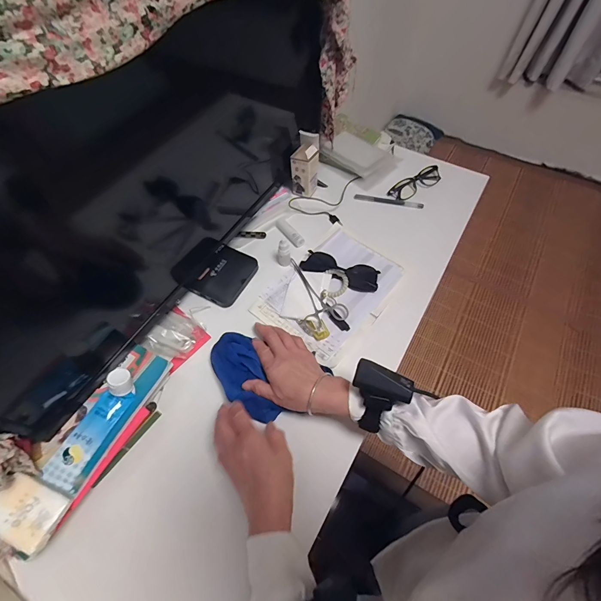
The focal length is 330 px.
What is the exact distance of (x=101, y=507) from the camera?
1.431ft

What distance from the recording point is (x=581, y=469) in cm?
26.0

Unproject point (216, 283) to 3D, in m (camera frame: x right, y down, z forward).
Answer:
(-0.145, -0.029, 0.573)

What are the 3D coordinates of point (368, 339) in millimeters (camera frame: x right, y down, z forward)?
(113, 64, 548)

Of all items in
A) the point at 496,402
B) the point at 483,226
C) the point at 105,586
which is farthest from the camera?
the point at 483,226

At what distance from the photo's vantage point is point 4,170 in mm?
581

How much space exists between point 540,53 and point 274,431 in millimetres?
1238

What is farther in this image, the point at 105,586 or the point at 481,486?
the point at 105,586

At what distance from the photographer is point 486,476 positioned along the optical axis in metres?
0.365

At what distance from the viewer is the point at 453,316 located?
1.055 m

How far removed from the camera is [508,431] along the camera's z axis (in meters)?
0.358

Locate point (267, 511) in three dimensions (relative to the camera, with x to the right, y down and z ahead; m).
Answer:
(-0.033, 0.212, 0.333)

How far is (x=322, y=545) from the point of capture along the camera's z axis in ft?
3.481

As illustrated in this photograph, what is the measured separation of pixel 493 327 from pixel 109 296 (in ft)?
3.427

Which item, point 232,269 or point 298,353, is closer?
point 298,353

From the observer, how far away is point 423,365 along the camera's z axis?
956 millimetres

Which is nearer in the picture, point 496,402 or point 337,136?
point 337,136

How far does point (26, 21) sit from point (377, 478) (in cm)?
89.9

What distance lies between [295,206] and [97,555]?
624 mm

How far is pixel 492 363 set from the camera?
97.1 centimetres

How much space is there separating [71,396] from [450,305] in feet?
3.337

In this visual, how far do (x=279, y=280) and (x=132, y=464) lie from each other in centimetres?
35.5

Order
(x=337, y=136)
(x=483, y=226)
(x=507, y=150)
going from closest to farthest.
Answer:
(x=337, y=136) < (x=483, y=226) < (x=507, y=150)
